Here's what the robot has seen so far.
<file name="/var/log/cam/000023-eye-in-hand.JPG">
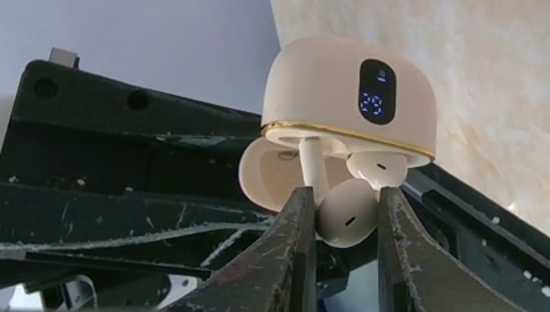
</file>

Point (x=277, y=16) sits 68.0cm from the camera.
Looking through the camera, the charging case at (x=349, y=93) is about 15.4cm away.
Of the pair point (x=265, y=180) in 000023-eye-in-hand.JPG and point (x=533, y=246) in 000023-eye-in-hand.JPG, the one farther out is point (x=533, y=246) in 000023-eye-in-hand.JPG.
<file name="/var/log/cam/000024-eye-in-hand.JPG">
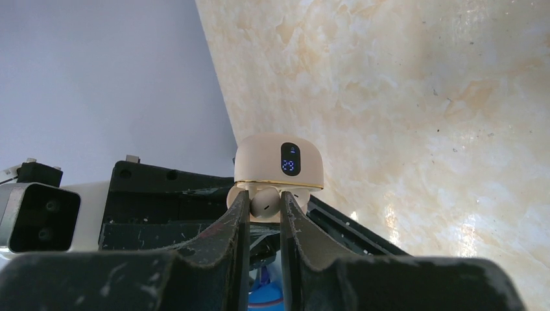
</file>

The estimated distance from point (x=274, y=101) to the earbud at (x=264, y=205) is 31.8cm.
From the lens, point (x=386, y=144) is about 26.9cm away.
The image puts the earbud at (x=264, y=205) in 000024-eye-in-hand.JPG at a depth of 14.2cm.
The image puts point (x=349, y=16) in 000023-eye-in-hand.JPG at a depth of 48.9cm.
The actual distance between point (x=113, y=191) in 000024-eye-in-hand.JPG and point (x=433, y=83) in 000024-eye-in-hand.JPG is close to 24.3cm.
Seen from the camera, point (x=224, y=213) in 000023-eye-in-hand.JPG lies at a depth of 19.7cm.
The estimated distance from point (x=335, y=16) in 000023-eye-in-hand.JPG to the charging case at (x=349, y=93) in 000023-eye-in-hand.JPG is 38.6cm.
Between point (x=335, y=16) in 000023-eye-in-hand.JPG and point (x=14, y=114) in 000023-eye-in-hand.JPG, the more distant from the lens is point (x=335, y=16) in 000023-eye-in-hand.JPG.
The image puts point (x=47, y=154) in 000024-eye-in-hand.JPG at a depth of 57.5cm.
